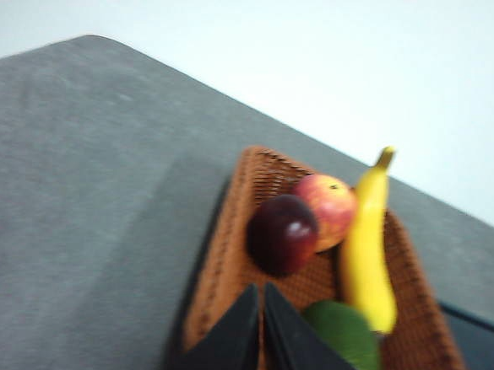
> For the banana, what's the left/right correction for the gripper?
101 mm right
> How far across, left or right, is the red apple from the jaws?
61 mm right
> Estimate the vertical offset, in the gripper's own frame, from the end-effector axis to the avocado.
91 mm down
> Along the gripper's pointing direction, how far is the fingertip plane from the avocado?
approximately 90 mm
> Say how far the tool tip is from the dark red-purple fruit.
approximately 186 mm
